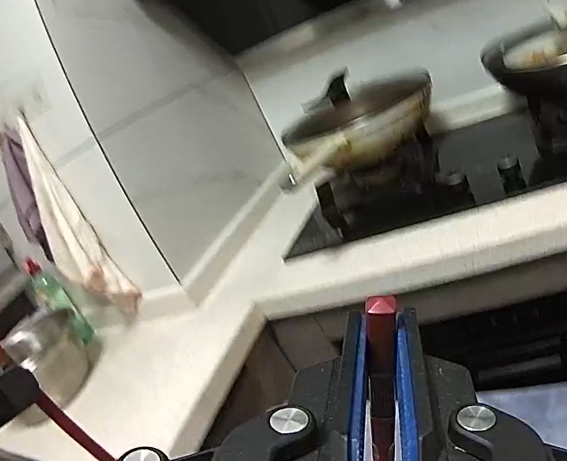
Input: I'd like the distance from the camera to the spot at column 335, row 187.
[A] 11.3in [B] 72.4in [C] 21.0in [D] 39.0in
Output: D
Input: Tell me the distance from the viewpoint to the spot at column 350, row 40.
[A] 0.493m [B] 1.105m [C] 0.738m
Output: B
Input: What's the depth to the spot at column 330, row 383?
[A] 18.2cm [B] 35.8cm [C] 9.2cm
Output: C
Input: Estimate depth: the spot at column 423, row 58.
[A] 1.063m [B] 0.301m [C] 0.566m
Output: A
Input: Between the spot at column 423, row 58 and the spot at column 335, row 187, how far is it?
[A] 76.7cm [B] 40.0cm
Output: B
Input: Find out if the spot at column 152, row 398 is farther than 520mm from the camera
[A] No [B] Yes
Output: B
